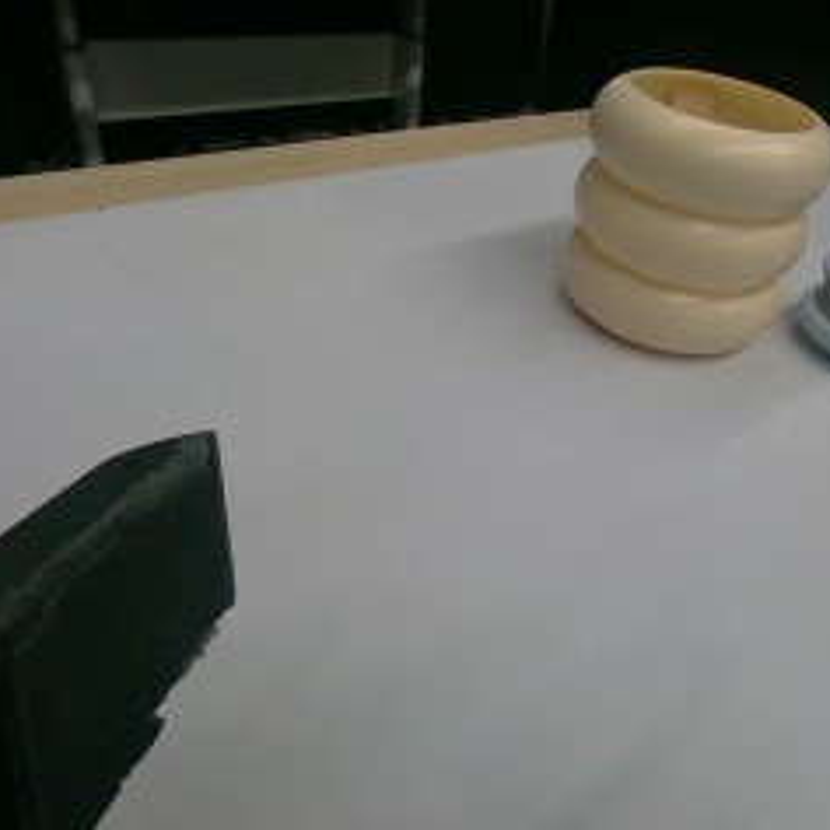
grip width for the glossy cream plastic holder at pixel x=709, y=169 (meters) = 0.098
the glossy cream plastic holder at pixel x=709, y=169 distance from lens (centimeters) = 28.1
